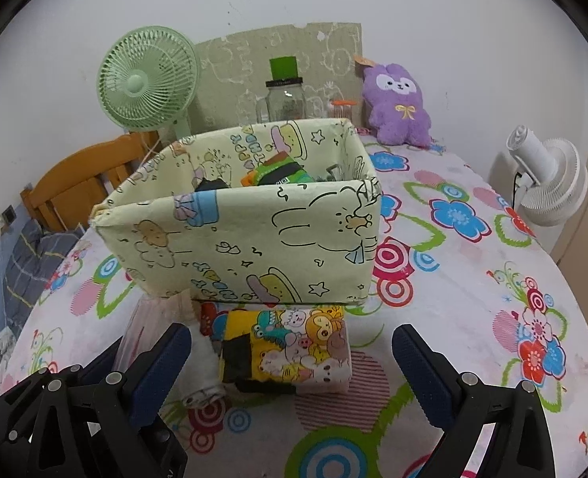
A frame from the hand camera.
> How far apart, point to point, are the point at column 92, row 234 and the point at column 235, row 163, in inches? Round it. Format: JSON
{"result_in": 12}
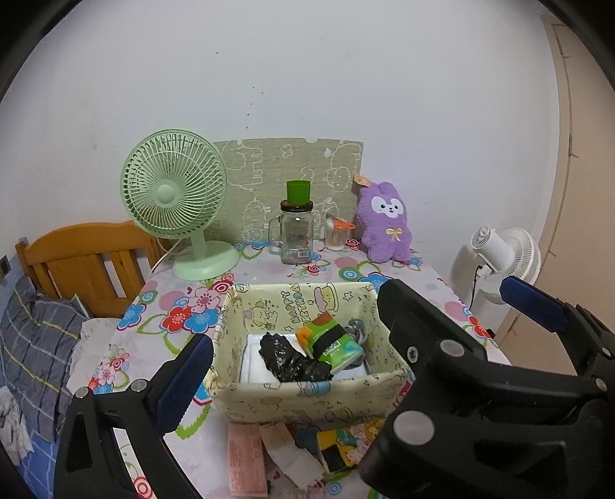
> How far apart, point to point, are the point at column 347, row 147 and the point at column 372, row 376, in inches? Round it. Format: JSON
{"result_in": 22}
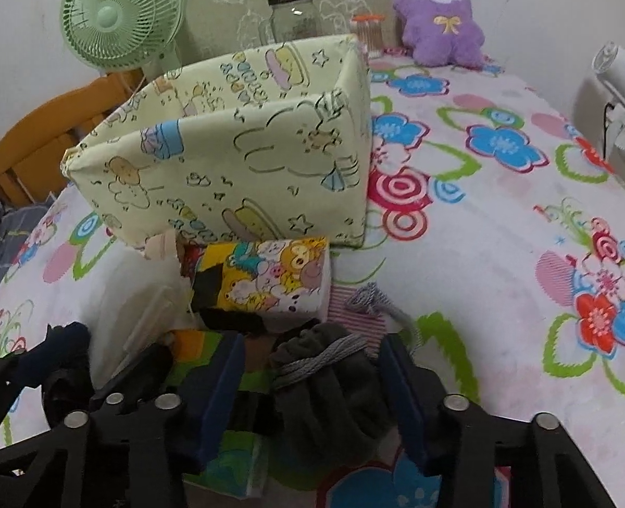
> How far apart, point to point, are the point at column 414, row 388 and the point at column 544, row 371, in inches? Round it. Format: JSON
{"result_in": 4}
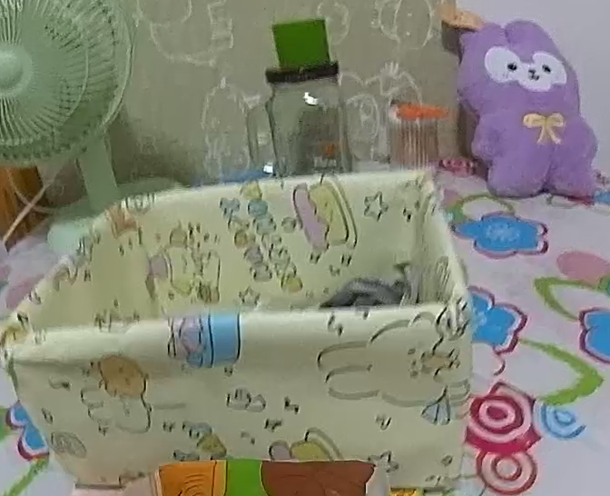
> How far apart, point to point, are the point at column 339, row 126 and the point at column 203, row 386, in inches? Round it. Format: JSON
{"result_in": 15}
